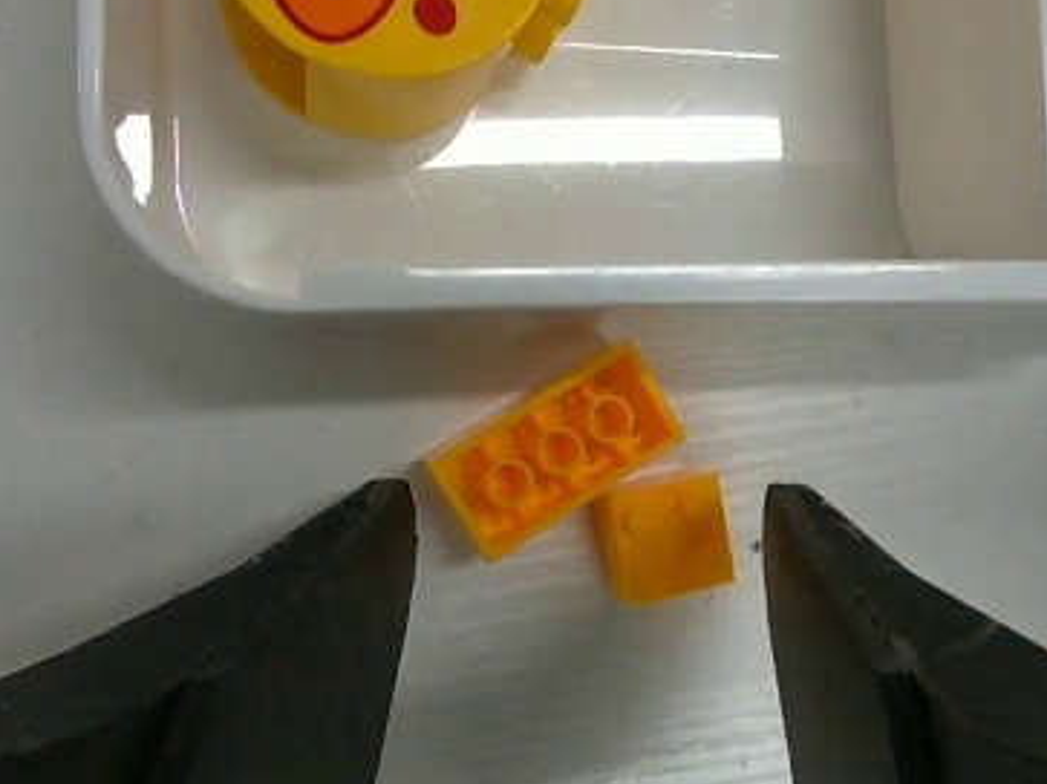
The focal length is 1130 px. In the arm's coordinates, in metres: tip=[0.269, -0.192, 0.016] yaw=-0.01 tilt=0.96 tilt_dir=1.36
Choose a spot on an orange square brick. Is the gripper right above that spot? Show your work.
Orange square brick: at (661, 528)
Spot straight below the gripper: (595, 506)
Error right in the image ≈ 0.010 m
Error up in the image ≈ -0.003 m
Image right, in the arm's axes = (cos(yaw), sin(yaw)) = (cos(-0.01), sin(-0.01)) = (1.000, -0.010)
Image up, in the arm's axes = (-sin(yaw), cos(yaw)) = (0.010, 1.000)
Move = error right × image right + error up × image up = 0.010 × (1.000, -0.010) + (-0.003) × (0.010, 1.000) = (0.010, -0.003) m
Target = tip + move = (0.269, -0.192) + (0.010, -0.003) = (0.279, -0.195) m
Distance to move = √(0.010² + (-0.003)²) = 0.010 m
Lined up (within 0.02 m)? 0.010 < 0.02, so yes
